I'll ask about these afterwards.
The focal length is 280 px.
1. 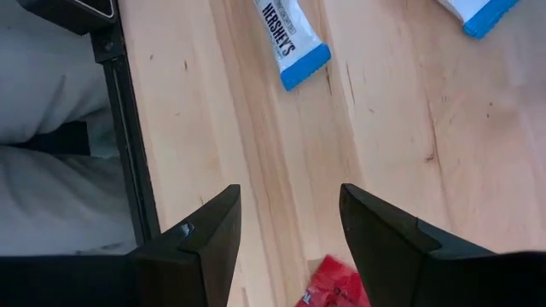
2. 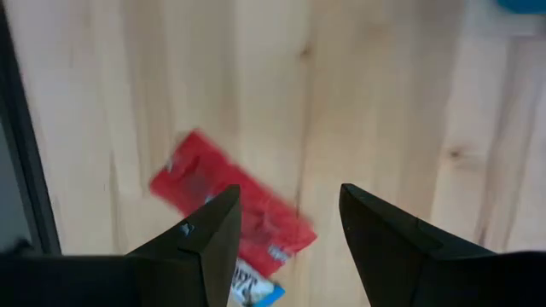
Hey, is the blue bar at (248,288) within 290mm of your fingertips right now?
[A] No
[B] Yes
[B]
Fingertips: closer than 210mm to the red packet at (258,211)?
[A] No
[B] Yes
[B]
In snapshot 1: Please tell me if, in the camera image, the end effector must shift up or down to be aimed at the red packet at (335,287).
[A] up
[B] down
[B]
